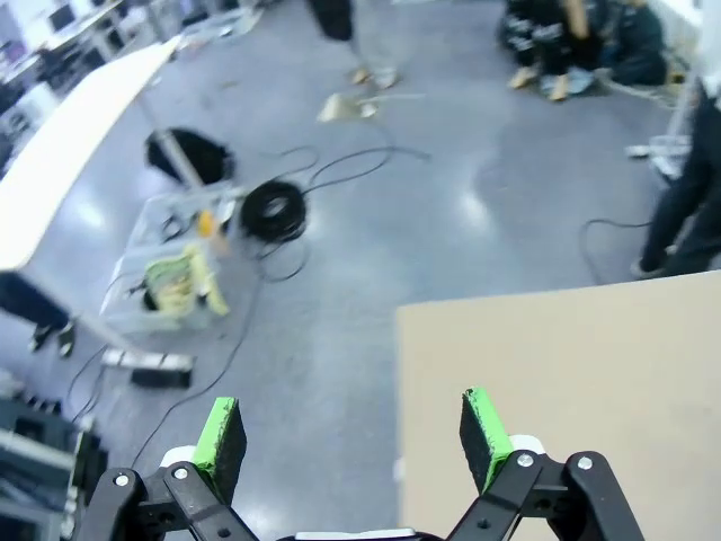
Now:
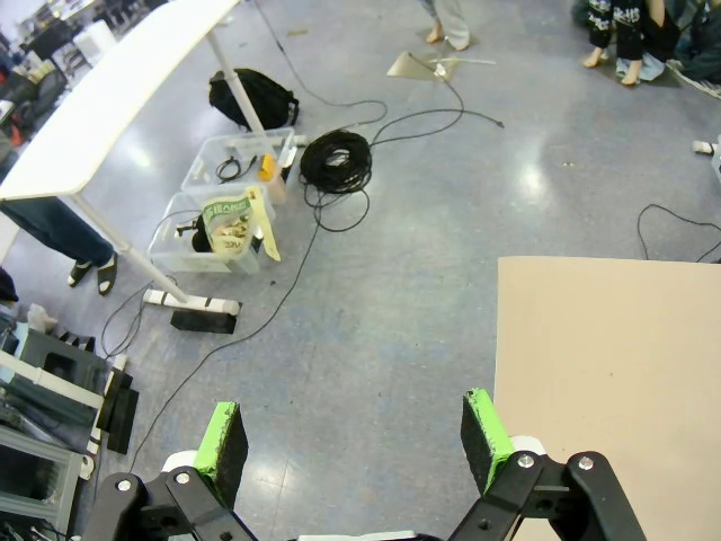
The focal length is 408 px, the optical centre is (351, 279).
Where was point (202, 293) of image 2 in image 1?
[157, 350]
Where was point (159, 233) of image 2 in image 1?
[111, 296]
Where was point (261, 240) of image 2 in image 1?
[206, 296]
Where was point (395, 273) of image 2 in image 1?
[340, 315]
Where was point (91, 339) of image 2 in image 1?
[58, 402]
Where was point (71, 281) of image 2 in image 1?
[32, 347]
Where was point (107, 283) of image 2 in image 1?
[67, 346]
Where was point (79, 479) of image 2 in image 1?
[61, 538]
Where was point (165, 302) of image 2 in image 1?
[122, 362]
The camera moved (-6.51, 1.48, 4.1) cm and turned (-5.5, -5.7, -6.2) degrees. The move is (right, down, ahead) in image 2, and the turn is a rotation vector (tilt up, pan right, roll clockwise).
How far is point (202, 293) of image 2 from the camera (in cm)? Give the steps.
Same point in image 1: (157, 350)
Lens distortion: too large to triangulate
Estimated depth: about 184.0 cm
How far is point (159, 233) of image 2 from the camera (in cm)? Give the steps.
Same point in image 1: (111, 296)
Lens distortion: too large to triangulate
Estimated depth: about 203.7 cm
